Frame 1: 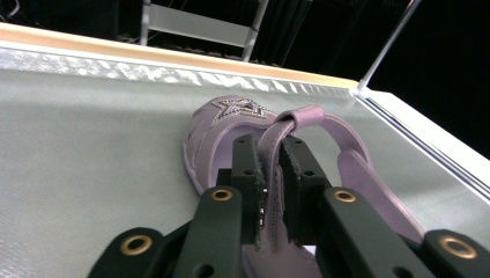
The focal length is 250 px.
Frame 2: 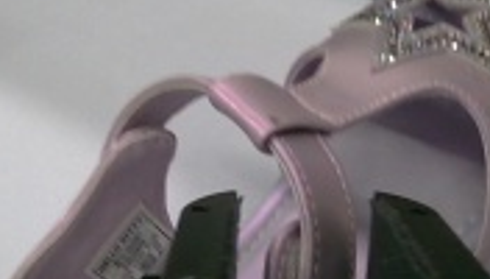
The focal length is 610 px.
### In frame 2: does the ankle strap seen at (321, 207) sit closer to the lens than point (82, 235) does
yes

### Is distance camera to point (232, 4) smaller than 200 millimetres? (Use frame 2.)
no

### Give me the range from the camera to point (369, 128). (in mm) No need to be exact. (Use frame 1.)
That's 317 millimetres.

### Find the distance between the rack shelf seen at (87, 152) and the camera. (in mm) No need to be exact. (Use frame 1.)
Around 153 millimetres.

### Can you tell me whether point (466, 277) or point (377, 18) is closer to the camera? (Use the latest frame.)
Point (466, 277) sits closer.

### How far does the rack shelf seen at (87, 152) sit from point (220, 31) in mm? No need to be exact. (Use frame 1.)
Somewhere around 1704 millimetres.

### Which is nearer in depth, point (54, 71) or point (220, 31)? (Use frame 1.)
Closer: point (54, 71)

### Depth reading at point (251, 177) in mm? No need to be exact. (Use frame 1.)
Close to 74 millimetres.

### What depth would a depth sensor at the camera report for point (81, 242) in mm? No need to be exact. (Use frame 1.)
Approximately 114 millimetres.

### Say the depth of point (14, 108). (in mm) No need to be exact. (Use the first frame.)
Looks like 162 millimetres.

